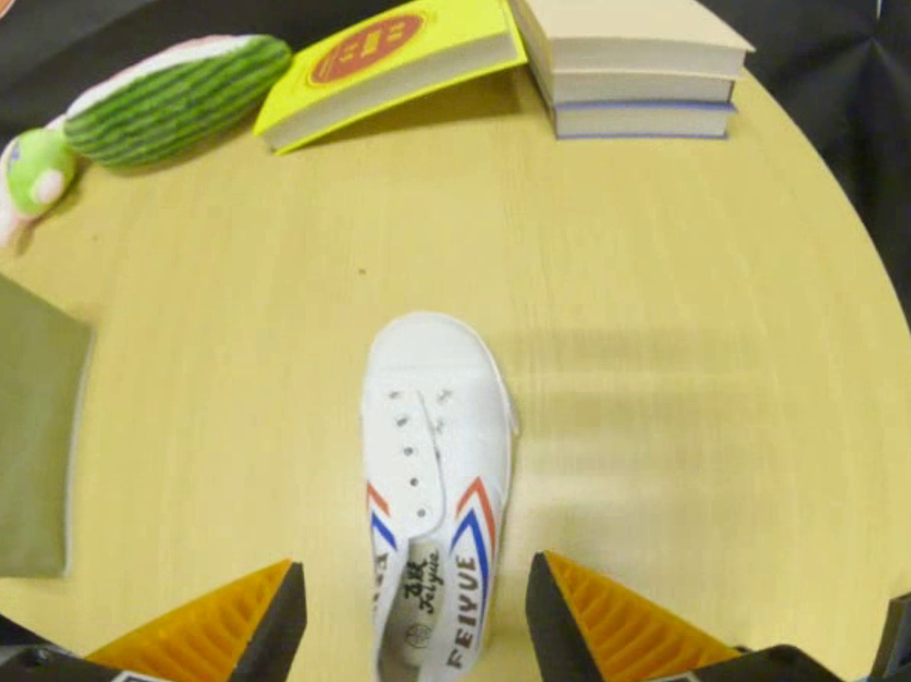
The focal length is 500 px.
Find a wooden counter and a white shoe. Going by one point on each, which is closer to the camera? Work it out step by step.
Wooden counter: pixel (681, 395), depth: about 28.3 cm
White shoe: pixel (435, 487), depth: about 24.7 cm
Comparison: 24.7 < 28.3
Closer to the camera: white shoe
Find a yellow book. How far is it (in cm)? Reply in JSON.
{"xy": [392, 60], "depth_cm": 33.4}
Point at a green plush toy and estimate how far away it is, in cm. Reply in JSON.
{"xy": [146, 114], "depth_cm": 38.6}
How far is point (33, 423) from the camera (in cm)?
32.3
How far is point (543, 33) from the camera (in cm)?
27.2
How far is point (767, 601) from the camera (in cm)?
21.7
